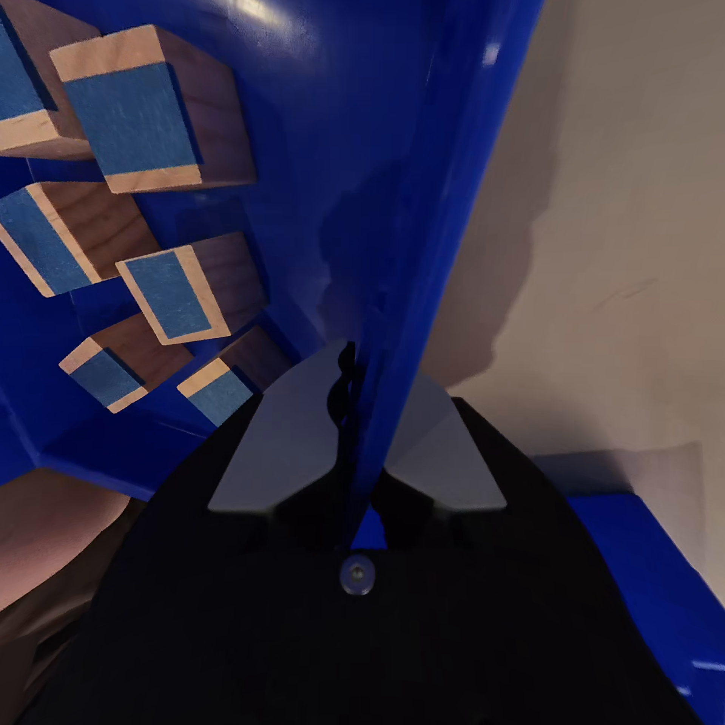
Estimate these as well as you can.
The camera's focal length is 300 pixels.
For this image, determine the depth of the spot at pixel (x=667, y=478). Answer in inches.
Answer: 7.7 in
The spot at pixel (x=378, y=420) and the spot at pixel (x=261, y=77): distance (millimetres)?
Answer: 132 mm
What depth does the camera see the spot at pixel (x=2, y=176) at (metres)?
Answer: 0.139 m
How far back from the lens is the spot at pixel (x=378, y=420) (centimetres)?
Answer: 7.0 cm
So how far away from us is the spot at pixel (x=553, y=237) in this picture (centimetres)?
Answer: 14.5 cm
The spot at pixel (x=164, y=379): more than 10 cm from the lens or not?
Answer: Yes
